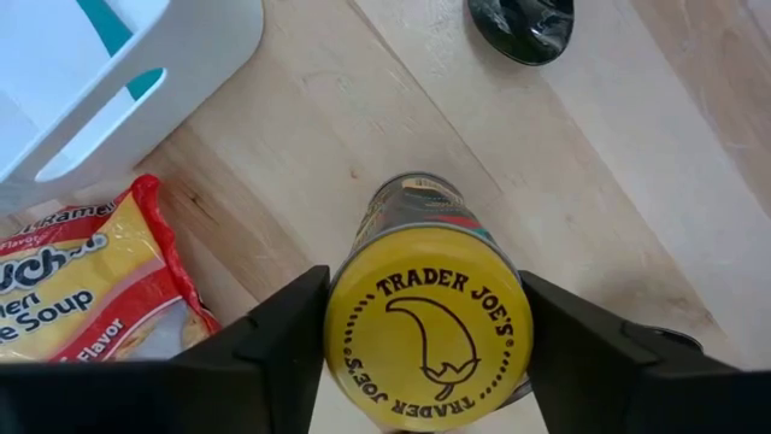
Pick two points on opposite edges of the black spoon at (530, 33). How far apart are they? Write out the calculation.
Physical size ≈ 3.4 cm
Endpoints: (481, 33), (571, 33)
Size in pixels = 571 - 481 = 90 px
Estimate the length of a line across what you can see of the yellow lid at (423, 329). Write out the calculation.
Physical size ≈ 4.4 cm
Endpoints: (325, 329), (531, 329)
Size in pixels = 531 - 325 = 206 px
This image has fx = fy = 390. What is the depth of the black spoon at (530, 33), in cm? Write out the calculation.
Depth = focal length * physical size / size in pixels = 390 * 3.4 / 90 = 14.7 cm
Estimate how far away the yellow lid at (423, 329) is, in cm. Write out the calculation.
Depth = focal length * physical size / size in pixels = 390 * 4.4 / 206 = 8.3 cm
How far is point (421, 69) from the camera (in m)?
0.17
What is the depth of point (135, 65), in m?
0.11
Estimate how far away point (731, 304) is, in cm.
19.2
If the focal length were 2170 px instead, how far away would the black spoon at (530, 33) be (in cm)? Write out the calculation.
Depth = focal length * physical size / size in pixels = 2170 * 3.4 / 90 = 82.0 cm
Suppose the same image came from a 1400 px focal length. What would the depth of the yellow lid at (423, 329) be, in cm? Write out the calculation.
Depth = focal length * physical size / size in pixels = 1400 * 4.4 / 206 = 29.9 cm
